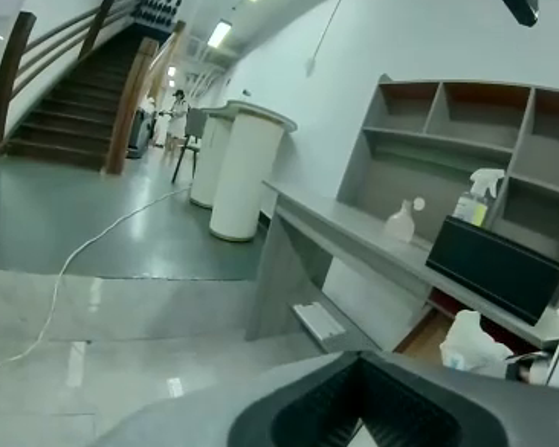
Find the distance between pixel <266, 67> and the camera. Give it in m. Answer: I'd say 2.472 m.
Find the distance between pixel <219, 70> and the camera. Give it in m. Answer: I'd say 4.644 m.
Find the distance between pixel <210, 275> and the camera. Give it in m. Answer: I'd say 0.971 m.
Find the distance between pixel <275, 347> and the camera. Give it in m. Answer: I'd say 0.950 m.
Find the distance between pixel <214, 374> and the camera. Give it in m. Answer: I'd say 0.759 m.
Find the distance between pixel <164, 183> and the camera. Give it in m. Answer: I'd say 2.272 m.
